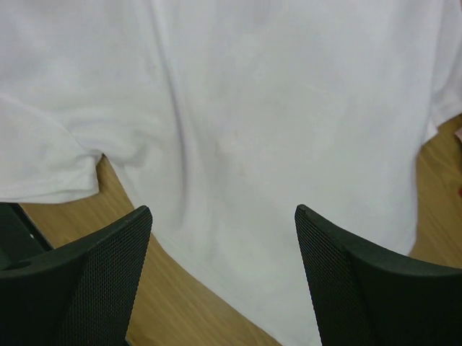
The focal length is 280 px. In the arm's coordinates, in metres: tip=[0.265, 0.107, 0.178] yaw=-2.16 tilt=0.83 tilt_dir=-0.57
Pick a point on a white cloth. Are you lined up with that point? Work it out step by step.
White cloth: at (233, 112)
Going straight down, the gripper lands at: (229, 185)
Gap right in the image ≈ 0.005 m
Gap up in the image ≈ 0.080 m
Image right, in the arm's axes = (cos(yaw), sin(yaw)) = (cos(-2.16), sin(-2.16)) = (-0.556, -0.831)
Image up, in the arm's axes = (-sin(yaw), cos(yaw)) = (0.831, -0.556)
Move = gap right · image right + gap up · image up = 0.005 · (-0.556, -0.831) + 0.080 · (0.831, -0.556) = (0.064, -0.049) m
New position = tip + move = (0.265, 0.107) + (0.064, -0.049) = (0.329, 0.058) m
Length of the move = √(0.064² + (-0.049)²) = 0.081 m
Lined up (within 0.02 m)? 0.081 ≥ 0.02, so no
